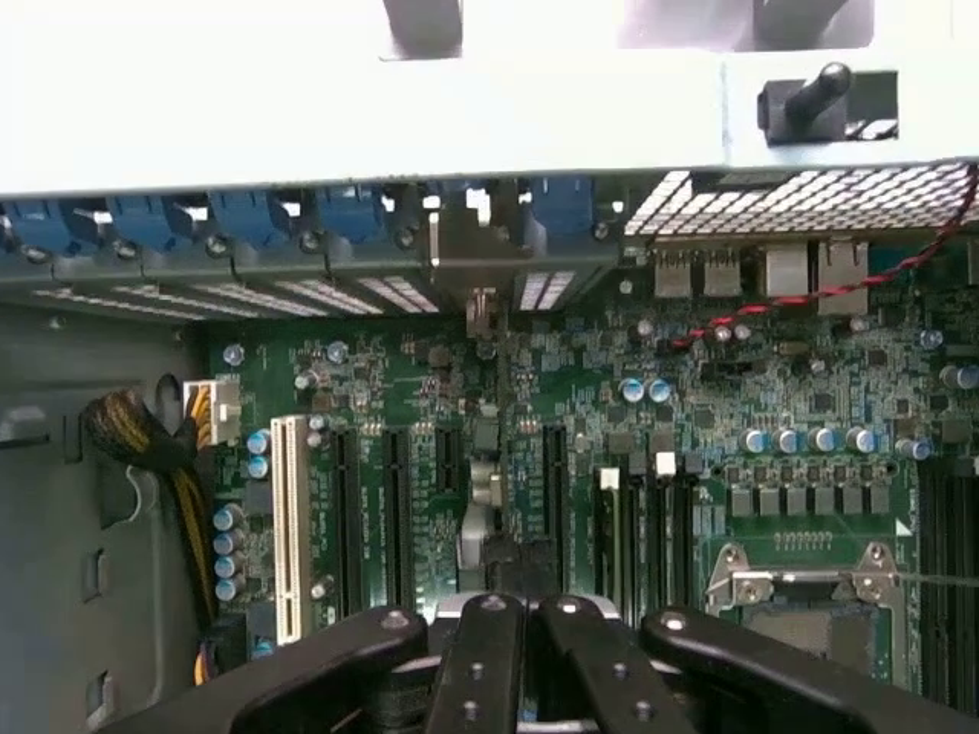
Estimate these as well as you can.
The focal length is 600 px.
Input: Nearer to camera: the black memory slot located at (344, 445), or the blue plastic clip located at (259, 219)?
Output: the blue plastic clip
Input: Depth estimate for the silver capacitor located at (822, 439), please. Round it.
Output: 0.22 m
